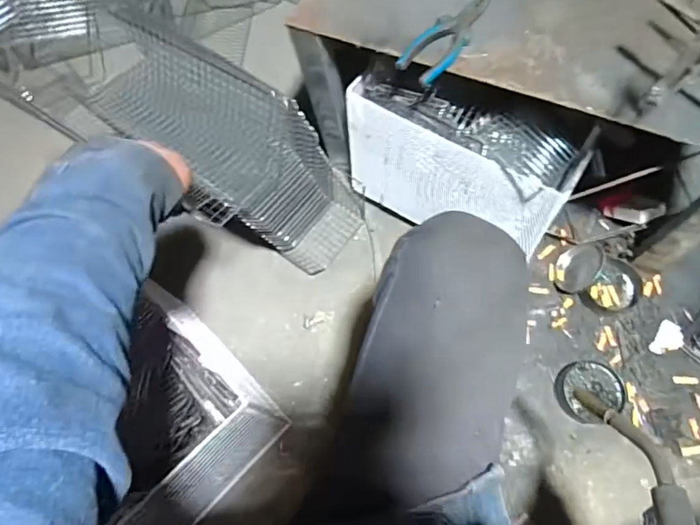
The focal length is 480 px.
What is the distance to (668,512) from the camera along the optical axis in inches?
15.38

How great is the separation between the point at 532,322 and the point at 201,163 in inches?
24.06

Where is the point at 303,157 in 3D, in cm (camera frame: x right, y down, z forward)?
(-7.4, -17.5, 78.7)

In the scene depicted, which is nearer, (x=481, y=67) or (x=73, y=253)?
(x=73, y=253)

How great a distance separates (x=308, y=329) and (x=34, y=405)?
665mm

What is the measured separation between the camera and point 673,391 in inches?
30.58

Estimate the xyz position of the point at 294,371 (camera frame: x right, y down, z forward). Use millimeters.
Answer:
(-95, 191, 881)

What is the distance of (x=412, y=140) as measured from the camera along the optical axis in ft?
2.33

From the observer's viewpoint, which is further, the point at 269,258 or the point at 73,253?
the point at 269,258

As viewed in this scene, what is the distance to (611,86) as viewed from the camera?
1.763 feet

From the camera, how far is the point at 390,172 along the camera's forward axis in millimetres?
801

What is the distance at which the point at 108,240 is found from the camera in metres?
0.35

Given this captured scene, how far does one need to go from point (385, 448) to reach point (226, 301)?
1.934ft

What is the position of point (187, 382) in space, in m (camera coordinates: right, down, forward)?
(-0.211, 0.156, 0.667)

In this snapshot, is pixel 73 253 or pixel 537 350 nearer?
pixel 73 253

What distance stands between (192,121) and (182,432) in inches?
16.59

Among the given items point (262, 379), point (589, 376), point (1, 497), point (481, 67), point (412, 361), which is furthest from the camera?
point (262, 379)

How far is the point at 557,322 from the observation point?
831 millimetres

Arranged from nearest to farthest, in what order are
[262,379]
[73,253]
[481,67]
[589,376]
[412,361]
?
[73,253], [412,361], [481,67], [589,376], [262,379]

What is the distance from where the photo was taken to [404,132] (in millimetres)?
712

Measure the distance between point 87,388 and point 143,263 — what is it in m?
0.16

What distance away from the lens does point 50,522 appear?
0.669 ft

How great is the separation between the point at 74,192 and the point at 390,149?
0.50m
